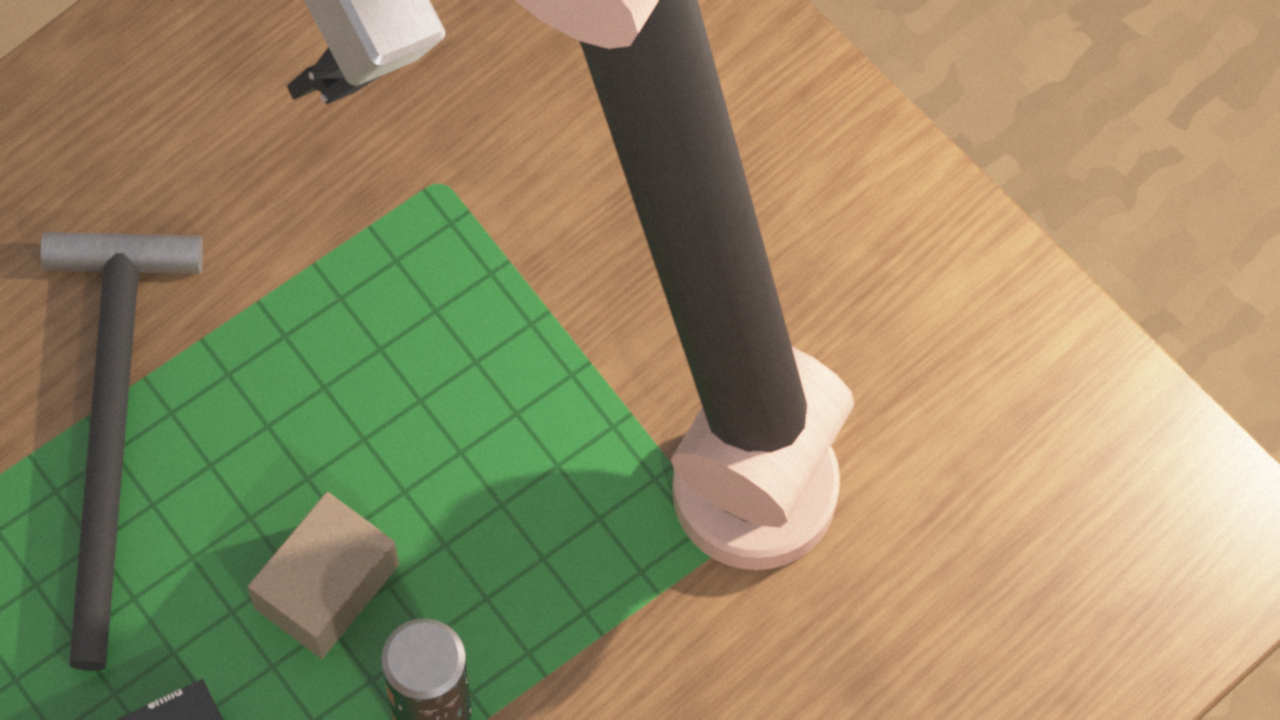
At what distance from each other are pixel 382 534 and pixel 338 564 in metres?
0.036

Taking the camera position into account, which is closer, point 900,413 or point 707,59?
point 707,59

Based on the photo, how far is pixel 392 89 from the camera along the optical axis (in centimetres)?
243.4

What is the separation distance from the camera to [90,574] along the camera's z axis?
2.273 meters

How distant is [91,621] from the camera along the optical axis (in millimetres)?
2261

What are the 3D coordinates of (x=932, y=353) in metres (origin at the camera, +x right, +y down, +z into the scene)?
(0.205, -0.005, 2.366)

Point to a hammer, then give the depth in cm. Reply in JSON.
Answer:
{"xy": [109, 407], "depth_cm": 231.6}

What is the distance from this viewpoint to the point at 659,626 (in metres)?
2.292

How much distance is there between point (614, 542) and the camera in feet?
7.588

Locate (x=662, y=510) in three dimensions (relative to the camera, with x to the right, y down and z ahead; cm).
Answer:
(1.5, 10.4, 232.1)

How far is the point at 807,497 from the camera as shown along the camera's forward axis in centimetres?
228.9

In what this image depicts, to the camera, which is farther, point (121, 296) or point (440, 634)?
point (121, 296)

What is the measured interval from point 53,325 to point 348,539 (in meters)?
0.282

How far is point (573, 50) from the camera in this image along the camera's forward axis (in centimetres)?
244.7

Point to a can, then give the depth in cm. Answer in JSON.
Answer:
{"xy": [426, 672], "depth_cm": 213.9}

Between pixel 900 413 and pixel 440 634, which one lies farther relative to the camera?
pixel 900 413

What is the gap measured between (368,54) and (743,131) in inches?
22.00

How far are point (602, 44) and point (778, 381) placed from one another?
0.449m

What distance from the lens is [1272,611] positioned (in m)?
2.302
